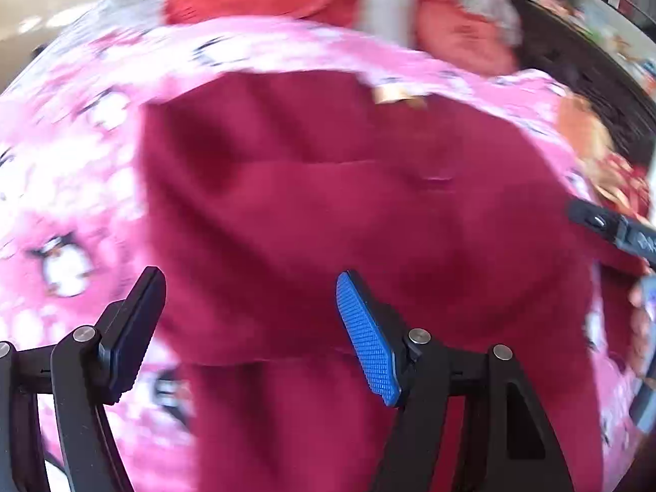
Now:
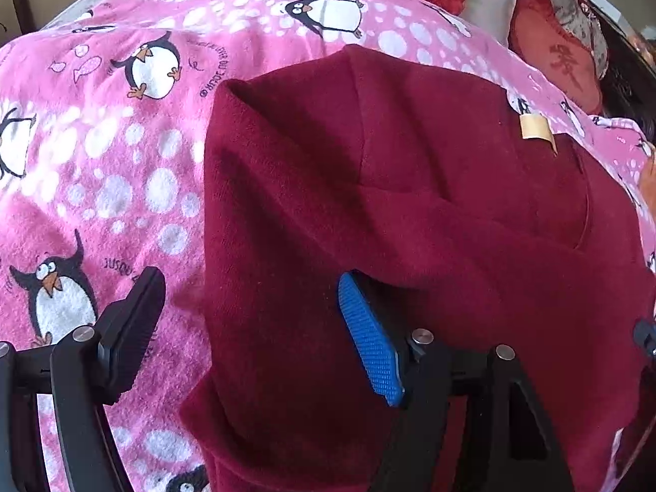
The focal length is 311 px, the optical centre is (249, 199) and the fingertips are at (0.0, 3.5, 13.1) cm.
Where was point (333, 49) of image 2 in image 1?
[219, 76]
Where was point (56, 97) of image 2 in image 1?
[39, 138]
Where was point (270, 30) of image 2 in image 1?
[183, 71]
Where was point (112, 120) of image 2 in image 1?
[84, 146]
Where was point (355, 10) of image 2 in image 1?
[246, 43]
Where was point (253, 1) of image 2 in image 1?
[171, 52]
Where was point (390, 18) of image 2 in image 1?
[270, 43]
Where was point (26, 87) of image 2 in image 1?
[14, 135]
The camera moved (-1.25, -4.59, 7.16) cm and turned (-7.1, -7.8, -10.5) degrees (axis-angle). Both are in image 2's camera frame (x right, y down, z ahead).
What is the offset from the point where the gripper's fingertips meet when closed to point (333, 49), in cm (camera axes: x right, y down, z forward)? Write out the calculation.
Same point in image 1: (219, 76)
Lens distortion: too large to triangulate
Depth by eye ~ 15.9 cm
Right of the camera ~ 4.8 cm
Down from the camera ~ -8.6 cm
From the fingertips = (right, down, depth) - fingertips = (4.8, -8.6, 15.9) - (0.0, 3.5, 13.1) = (4.8, -12.1, 2.8) cm
If I closed now, would that point be between the fingertips? no
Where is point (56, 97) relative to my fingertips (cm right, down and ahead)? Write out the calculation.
Same point in image 1: (39, 138)
Lens distortion: too large to triangulate
Depth by eye ~ 16.3 cm
Right of the camera ~ -12.3 cm
Down from the camera ~ -6.5 cm
From the fingertips = (right, down, depth) - fingertips = (-12.3, -6.5, 16.3) - (0.0, 3.5, 13.1) = (-12.3, -10.0, 3.2) cm
If I closed now, would that point be between the fingertips? no
